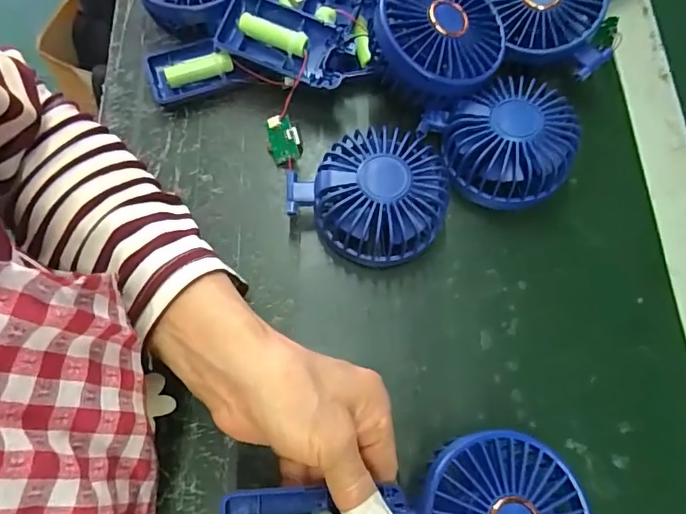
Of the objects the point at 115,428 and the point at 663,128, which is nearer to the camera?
the point at 115,428

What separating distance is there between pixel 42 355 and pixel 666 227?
1.239 ft

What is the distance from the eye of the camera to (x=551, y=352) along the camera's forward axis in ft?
1.029

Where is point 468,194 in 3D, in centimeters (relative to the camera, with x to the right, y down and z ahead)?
(8.6, -4.3, 33.5)

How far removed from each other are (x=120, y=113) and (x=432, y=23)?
234 mm

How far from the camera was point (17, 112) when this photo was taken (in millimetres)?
237

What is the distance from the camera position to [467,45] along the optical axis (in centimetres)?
31.4

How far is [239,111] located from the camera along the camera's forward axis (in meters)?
0.369

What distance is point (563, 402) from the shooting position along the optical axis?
30.5 cm

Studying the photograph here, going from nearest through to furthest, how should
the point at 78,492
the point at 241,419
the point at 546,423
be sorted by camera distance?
1. the point at 78,492
2. the point at 241,419
3. the point at 546,423

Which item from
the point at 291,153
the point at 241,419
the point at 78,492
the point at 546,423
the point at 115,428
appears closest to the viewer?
the point at 78,492

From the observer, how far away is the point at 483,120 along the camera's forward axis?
12.49 inches

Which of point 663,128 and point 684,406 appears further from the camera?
point 663,128

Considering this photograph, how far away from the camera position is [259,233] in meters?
0.335

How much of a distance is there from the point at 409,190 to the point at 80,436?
210 millimetres

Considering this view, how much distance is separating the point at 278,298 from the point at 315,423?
11.9 centimetres

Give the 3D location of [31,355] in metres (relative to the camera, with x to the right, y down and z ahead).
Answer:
(-0.107, 0.034, 0.167)

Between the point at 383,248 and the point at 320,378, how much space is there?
4.19 inches

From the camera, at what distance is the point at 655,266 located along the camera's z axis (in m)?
0.333

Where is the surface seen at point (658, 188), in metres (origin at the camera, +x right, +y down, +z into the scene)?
(0.227, -0.049, 0.349)

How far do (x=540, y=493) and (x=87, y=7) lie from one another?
0.981m

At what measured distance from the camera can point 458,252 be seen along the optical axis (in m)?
0.334
